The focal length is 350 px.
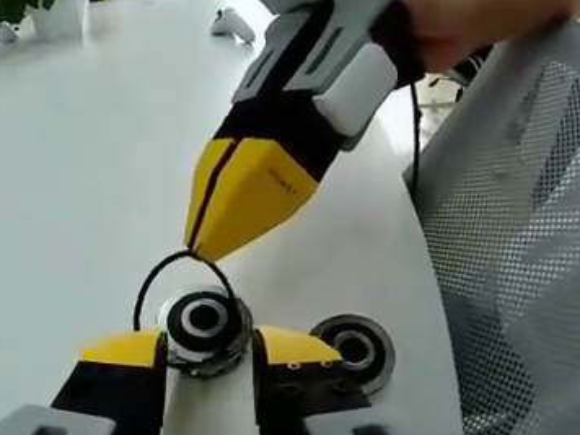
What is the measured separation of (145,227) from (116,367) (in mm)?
134

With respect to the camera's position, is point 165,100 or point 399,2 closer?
point 399,2

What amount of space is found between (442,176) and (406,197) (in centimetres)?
3.6

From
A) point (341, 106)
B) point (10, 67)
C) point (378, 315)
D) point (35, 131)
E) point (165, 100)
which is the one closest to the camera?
point (341, 106)

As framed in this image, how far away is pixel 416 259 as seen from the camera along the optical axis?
211mm

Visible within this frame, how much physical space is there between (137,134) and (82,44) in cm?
42.5

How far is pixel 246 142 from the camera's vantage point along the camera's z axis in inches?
4.68

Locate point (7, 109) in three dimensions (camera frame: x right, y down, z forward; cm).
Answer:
(-33.1, -12.1, 29.1)

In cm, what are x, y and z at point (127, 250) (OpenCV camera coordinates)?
(-9.2, 2.1, 18.3)

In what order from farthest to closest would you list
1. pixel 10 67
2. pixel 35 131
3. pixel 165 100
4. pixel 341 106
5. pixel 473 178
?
1. pixel 10 67
2. pixel 165 100
3. pixel 35 131
4. pixel 473 178
5. pixel 341 106

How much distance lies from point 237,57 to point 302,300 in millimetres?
422

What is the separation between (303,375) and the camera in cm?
9.5

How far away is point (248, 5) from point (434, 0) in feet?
3.29

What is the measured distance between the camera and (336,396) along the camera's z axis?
0.08m

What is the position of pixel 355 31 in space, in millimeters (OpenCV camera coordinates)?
(26, -65, 109)

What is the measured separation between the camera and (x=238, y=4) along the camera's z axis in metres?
0.98

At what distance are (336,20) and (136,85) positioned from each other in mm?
329

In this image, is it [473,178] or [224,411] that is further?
[473,178]

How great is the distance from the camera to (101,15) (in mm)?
771

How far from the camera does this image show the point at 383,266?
8.01 inches

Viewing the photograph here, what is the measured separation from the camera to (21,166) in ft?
0.72

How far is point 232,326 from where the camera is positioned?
0.456 feet

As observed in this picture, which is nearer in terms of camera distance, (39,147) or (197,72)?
(39,147)
